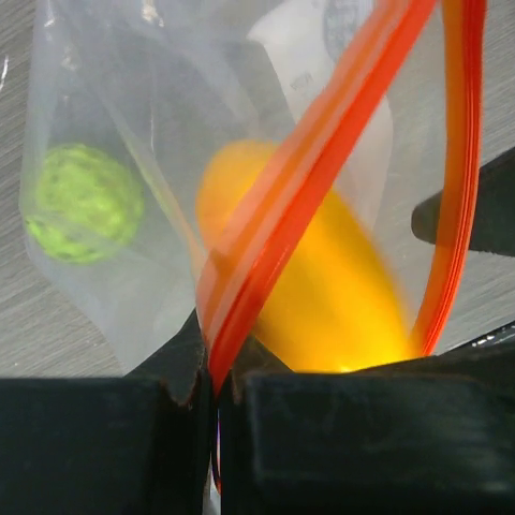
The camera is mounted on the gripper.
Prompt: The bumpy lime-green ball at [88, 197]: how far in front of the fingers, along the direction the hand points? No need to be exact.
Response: 15 cm

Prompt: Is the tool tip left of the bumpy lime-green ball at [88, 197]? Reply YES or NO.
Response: NO

